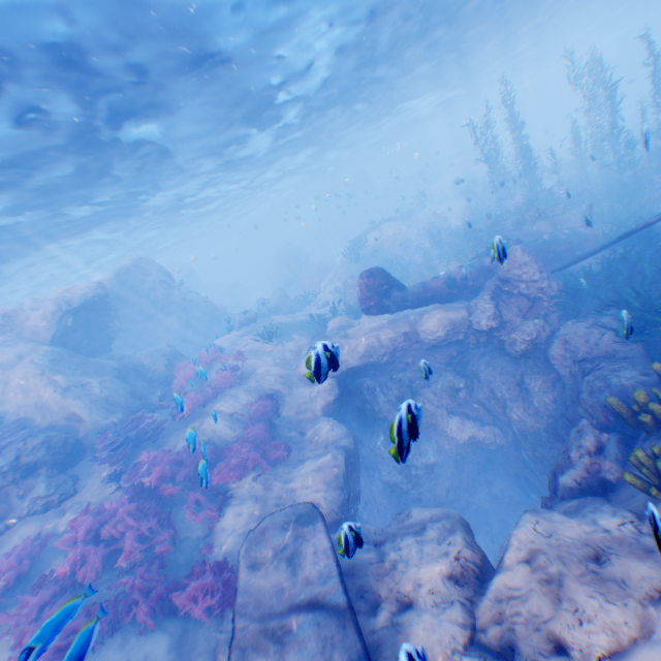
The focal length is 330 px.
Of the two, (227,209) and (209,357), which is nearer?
(209,357)

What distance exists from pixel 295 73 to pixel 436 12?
815cm

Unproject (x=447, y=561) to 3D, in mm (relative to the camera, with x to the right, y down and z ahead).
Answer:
(1931, 3803, 5445)

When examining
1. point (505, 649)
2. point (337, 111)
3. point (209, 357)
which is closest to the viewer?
point (505, 649)

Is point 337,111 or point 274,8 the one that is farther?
point 337,111

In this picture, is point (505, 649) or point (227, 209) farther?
point (227, 209)

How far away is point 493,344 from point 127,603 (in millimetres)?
12897

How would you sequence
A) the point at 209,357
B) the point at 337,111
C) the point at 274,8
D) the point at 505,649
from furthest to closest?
the point at 337,111 → the point at 209,357 → the point at 274,8 → the point at 505,649

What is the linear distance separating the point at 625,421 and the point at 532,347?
5.40 m

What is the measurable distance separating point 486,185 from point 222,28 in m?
34.8

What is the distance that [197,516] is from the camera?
9539 millimetres

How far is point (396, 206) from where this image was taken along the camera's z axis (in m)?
46.9

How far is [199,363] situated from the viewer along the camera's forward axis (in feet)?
59.5

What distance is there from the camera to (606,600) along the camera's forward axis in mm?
4004

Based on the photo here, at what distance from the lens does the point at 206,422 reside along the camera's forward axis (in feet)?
42.4

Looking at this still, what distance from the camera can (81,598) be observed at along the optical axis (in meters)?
3.90

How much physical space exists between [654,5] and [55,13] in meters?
77.7

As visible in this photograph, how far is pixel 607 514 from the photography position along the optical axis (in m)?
4.84

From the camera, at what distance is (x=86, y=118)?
38.8 ft

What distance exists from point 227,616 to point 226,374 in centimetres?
987

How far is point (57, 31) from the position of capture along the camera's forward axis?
816cm

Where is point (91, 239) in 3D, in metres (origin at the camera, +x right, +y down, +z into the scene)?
(-18.85, -7.21, 26.06)

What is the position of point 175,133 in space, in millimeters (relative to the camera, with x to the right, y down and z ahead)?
(-7554, -9562, 16062)
